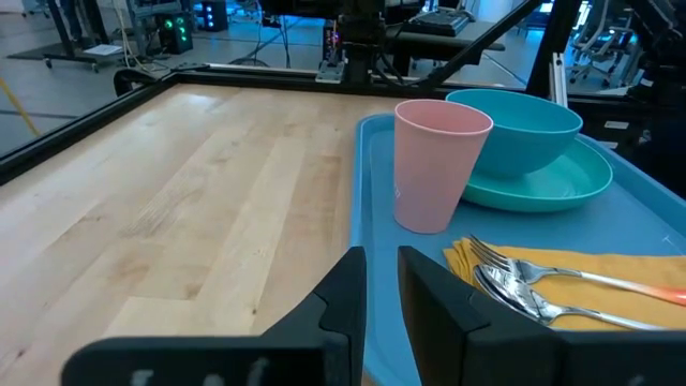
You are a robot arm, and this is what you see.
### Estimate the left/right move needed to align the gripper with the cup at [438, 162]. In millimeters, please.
66 mm to the right.

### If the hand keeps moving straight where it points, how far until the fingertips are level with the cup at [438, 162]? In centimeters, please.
Approx. 18.5 cm.

